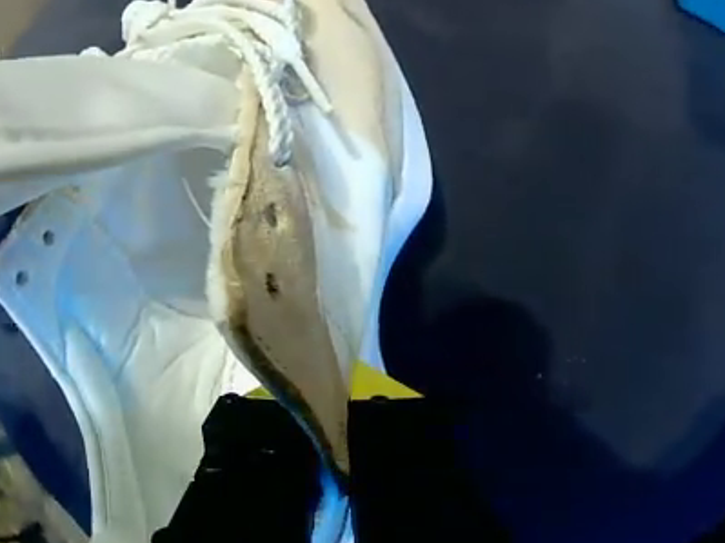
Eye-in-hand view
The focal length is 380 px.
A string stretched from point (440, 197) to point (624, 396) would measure 165 mm.
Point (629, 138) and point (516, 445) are 200 mm apart.
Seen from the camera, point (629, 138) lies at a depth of 195 mm.
